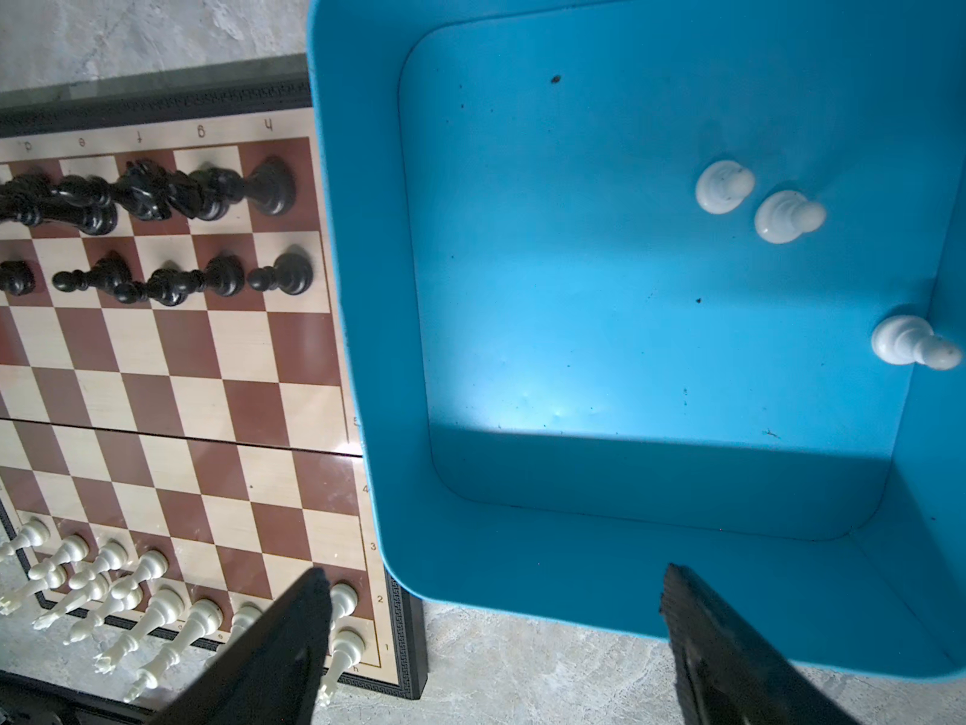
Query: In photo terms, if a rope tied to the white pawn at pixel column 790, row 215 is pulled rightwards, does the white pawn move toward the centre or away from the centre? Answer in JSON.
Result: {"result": "away from the centre"}
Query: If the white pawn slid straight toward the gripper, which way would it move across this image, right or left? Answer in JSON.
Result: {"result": "left"}
